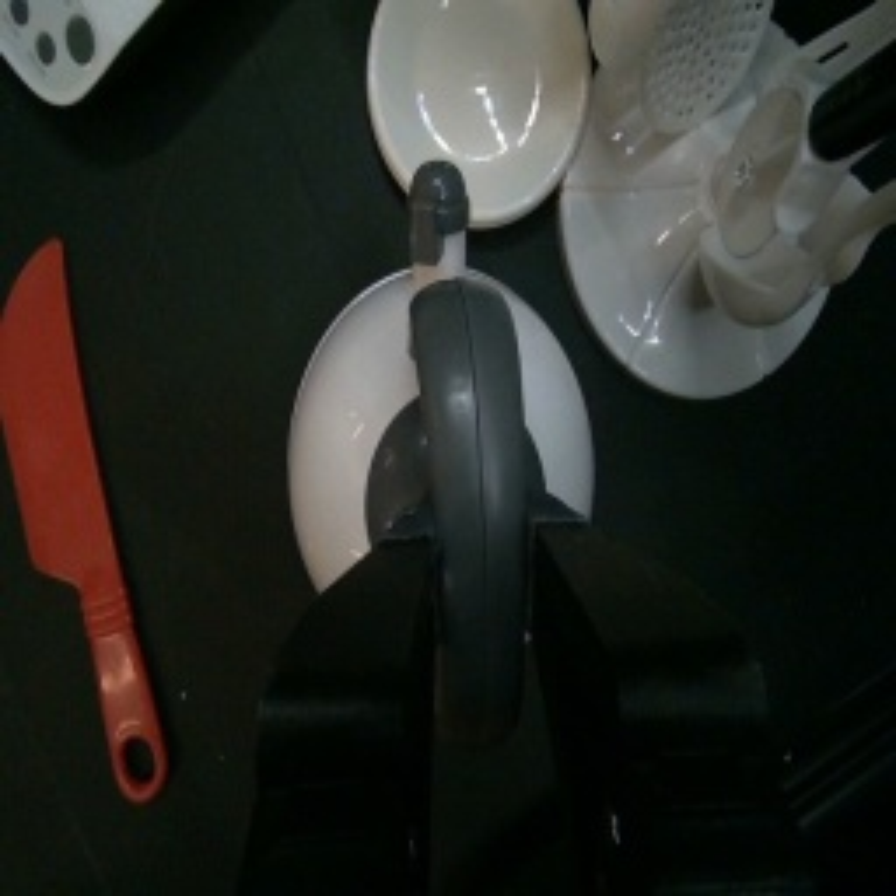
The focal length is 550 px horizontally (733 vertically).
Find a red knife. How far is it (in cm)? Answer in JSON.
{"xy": [57, 481], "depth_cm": 23.3}
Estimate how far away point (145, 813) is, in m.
0.24
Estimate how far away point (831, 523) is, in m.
0.23
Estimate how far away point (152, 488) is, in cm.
23.3
